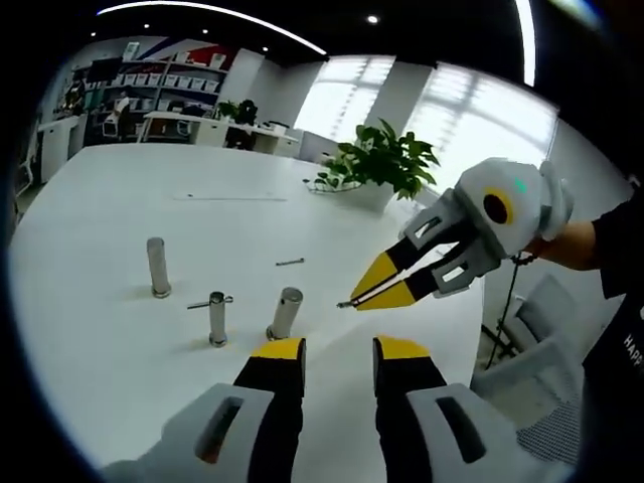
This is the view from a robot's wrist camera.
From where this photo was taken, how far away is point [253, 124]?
about 3.170 metres
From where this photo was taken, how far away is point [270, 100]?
about 4.653 metres
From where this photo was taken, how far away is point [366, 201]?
about 0.827 metres
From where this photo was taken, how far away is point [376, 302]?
about 0.163 metres
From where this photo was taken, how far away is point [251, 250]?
about 0.310 metres
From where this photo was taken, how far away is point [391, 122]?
about 2.566 metres
